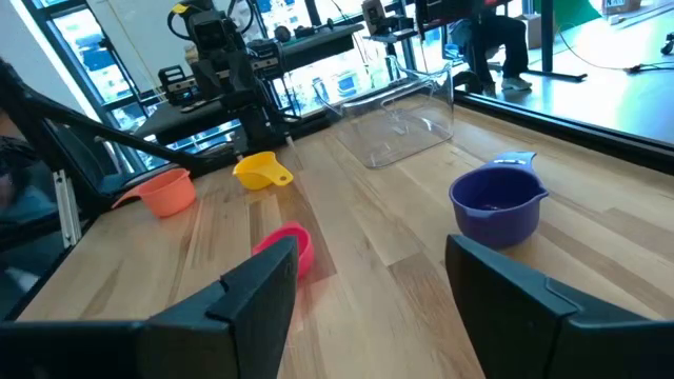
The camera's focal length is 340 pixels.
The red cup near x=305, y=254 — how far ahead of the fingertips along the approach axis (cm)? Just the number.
19.5

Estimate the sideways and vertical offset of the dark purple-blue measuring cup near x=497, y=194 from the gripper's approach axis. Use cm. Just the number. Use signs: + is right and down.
[13.9, 6.4]

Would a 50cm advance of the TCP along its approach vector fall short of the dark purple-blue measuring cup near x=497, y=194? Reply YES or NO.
NO.

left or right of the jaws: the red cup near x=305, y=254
left

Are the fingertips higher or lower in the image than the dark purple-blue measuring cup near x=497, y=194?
Lower.

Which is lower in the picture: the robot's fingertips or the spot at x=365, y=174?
The robot's fingertips.

